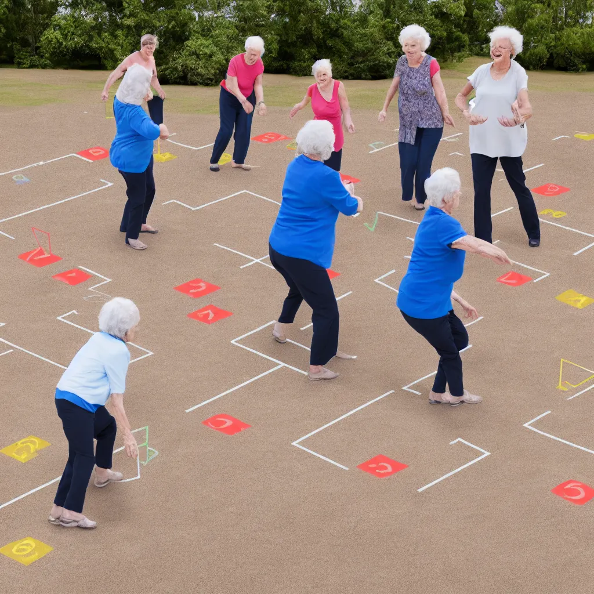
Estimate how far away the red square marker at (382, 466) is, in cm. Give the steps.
Opposite edges: (357, 467), (407, 465)
Real size parallel to the image plane ≈ 30.5 cm
Apparent size = √((407 − 357)² + (467 − 465)²) = 50 px
Focal length ≈ 1870 px
Depth = focal length × real size ÷ apparent size = 1870 × 30.5 ÷ 50 = 1140.7 cm
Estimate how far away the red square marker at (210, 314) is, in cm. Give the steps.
Opposite edges: (187, 316), (232, 313)
Real size parallel to the image plane ≈ 34.5 cm
Apparent size = √((232 − 187)² + (316 − 313)²) = 45 px
Depth = focal length × real size ÷ apparent size = 1870 × 34.5 ÷ 45 = 1433.7 cm
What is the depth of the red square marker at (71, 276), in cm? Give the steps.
Opposite edges: (51, 277), (91, 276)
Real size parallel to the image plane ≈ 32.4 cm
Apparent size = √((91 − 51)² + (277 − 276)²) = 40 px
Depth = focal length × real size ÷ apparent size = 1870 × 32.4 ÷ 40 = 1514.7 cm
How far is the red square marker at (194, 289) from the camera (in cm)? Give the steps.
Opposite edges: (174, 288), (220, 288)
Real size parallel to the image plane ≈ 37.3 cm
Apparent size = 220 − 174 = 46 px
Depth = focal length × real size ÷ apparent size = 1870 × 37.3 ÷ 46 = 1516.3 cm
